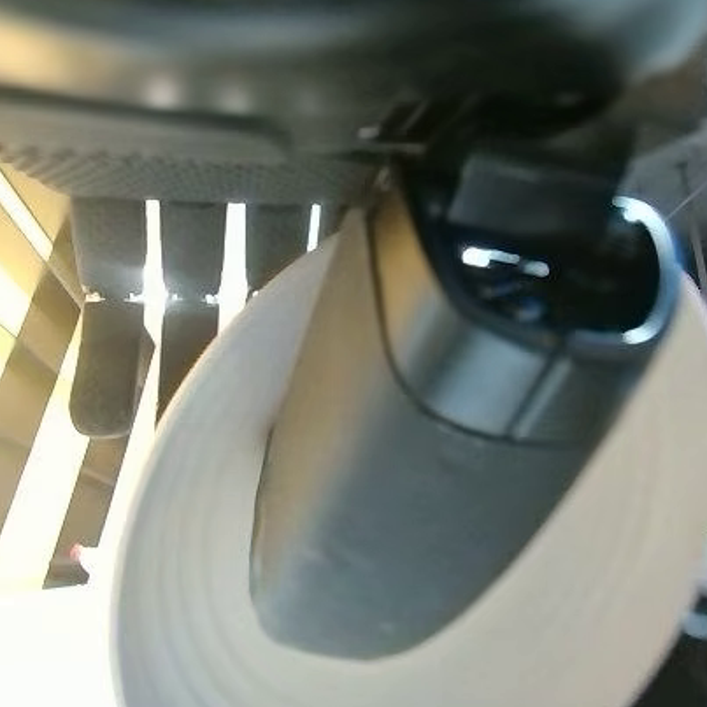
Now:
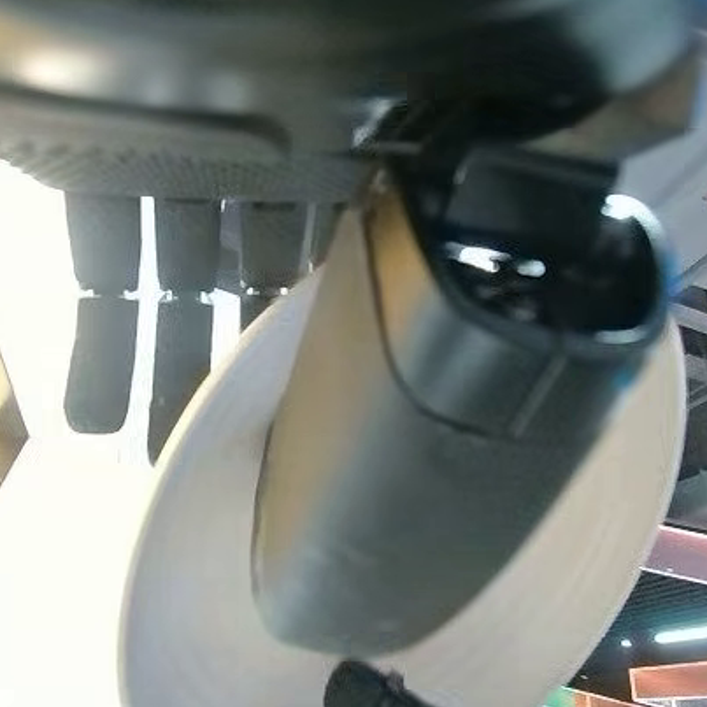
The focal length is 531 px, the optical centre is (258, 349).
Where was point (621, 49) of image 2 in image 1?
on the gripper
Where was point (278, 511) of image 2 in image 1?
on the gripper
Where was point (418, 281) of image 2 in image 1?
on the gripper
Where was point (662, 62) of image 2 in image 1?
on the gripper
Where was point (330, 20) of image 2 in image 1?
on the gripper
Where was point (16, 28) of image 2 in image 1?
on the gripper
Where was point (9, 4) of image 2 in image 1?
on the gripper
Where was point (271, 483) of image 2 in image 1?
on the gripper
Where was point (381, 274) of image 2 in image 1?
on the gripper
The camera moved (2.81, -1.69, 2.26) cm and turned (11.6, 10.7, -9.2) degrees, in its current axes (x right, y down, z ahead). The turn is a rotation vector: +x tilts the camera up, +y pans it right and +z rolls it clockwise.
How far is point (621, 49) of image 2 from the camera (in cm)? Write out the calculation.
Match in image 1: it moves with the camera, so can't triangulate
Depth: about 4.9 cm
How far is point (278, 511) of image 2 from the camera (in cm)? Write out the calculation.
Match in image 1: it moves with the camera, so can't triangulate
Depth: about 9.7 cm
